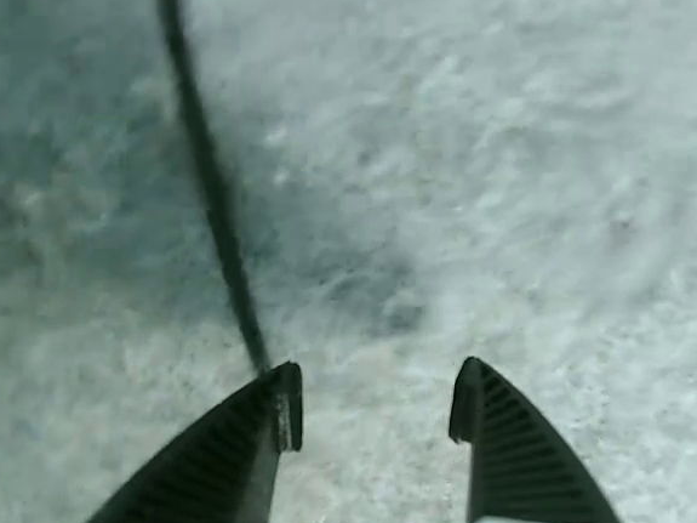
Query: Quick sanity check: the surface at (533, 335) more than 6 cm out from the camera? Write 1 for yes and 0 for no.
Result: 1
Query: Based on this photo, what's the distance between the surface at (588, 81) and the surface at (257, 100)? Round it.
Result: about 8 cm
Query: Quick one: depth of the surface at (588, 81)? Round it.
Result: about 13 cm
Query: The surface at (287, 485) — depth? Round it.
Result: about 15 cm
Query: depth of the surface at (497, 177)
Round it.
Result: about 13 cm
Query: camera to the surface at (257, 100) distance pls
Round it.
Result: about 13 cm
